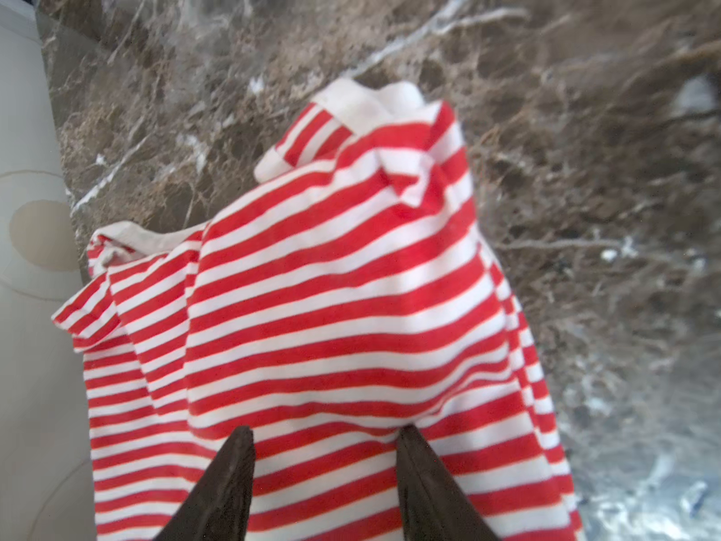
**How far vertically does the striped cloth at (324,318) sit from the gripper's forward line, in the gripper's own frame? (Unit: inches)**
1.2 inches up.

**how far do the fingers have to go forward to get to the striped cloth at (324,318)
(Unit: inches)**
0.8 inches.

